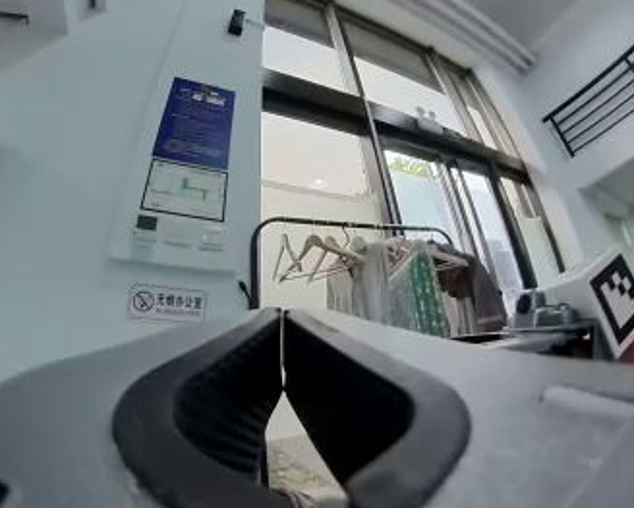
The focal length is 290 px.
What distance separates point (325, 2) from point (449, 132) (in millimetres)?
2228

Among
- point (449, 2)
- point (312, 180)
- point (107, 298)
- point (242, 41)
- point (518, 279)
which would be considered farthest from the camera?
point (449, 2)

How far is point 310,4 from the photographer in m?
2.680

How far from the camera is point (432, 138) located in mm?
2439

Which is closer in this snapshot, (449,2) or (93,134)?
(93,134)

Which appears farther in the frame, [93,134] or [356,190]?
[356,190]

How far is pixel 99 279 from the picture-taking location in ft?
2.646

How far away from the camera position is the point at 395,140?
7.497 feet

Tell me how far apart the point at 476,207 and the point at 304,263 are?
6.854 feet

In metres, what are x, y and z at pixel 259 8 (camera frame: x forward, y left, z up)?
(1.531, 0.370, 1.693)

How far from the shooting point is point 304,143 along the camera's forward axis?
6.127 ft

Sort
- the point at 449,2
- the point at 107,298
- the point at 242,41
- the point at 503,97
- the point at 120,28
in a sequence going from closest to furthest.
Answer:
the point at 107,298 → the point at 120,28 → the point at 242,41 → the point at 449,2 → the point at 503,97

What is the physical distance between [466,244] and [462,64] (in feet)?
12.499

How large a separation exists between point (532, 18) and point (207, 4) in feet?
18.975

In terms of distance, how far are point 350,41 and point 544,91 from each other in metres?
3.976

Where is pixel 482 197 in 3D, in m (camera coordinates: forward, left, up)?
(2.722, -1.647, 0.479)

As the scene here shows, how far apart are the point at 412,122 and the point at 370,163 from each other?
30.20 inches

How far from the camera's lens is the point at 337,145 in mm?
2017

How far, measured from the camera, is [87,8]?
88.8 cm

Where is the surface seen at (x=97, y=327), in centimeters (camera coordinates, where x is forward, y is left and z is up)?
(77.6, 65.1, -26.4)

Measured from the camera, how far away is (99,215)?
0.838m

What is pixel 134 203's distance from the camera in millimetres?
873
